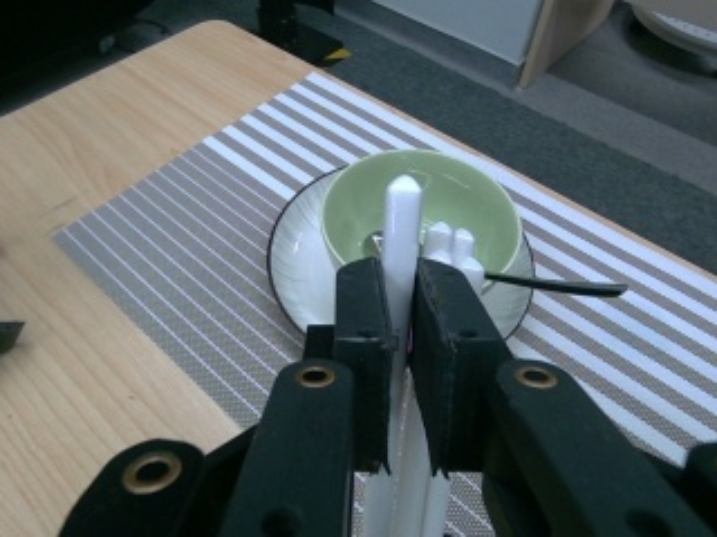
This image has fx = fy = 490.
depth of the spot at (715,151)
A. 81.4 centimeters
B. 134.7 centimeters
B
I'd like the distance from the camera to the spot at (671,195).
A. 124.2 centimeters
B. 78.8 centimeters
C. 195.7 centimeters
A
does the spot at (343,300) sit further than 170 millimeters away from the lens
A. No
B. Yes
A
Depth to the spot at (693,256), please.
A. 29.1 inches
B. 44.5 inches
B
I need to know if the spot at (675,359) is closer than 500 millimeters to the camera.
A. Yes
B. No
A
